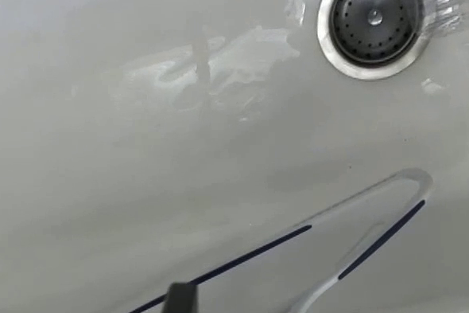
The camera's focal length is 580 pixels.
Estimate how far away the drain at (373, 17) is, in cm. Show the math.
Actual size ≈ 8.5 cm
Opposite edges: (330, 17), (421, 17)
Size in the image = 421 - 330 = 91 px
Distance = focal length * actual size / size in the image = 580 * 8.5 / 91 = 54.2 cm
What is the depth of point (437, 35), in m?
0.552
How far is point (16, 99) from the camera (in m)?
0.570
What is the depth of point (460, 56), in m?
0.564
